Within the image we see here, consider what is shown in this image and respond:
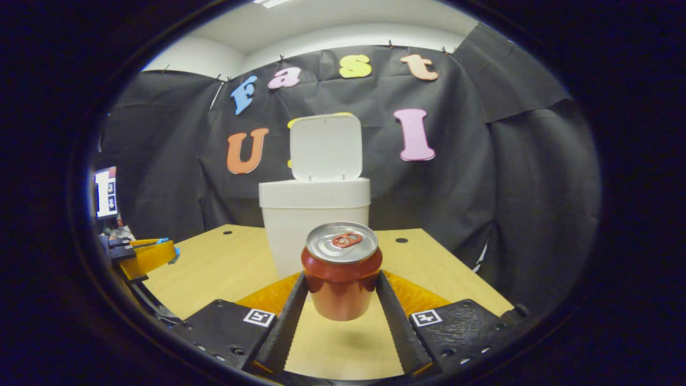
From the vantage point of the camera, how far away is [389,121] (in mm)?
739

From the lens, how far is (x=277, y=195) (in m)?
0.26

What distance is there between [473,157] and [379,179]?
509 mm

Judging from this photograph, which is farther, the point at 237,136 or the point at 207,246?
the point at 237,136

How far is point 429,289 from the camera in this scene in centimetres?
32.6

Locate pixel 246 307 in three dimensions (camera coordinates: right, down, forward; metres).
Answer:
(-0.055, 0.068, 0.063)

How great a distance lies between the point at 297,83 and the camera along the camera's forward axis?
2.570 feet

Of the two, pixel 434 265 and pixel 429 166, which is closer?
pixel 434 265

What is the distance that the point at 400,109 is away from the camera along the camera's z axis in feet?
2.34

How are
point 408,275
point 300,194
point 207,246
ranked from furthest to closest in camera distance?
1. point 207,246
2. point 408,275
3. point 300,194

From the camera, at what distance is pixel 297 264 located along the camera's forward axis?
0.29m

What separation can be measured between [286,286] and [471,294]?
1.374 ft

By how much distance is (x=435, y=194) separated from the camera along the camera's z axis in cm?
74.6

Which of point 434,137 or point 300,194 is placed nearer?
point 300,194

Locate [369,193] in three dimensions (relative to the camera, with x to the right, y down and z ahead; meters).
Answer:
(0.038, -0.010, 0.281)

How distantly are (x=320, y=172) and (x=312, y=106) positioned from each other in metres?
0.60

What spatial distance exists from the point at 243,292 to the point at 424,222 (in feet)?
2.67

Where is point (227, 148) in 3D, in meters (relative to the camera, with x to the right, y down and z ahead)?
(-0.779, -0.377, 0.874)

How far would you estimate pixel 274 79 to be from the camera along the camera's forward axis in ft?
2.61

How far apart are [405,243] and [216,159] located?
4.014 feet

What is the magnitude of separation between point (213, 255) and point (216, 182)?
2.166 ft

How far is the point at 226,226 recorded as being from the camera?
0.83m

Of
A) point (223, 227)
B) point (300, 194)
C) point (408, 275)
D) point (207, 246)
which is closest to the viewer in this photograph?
point (300, 194)
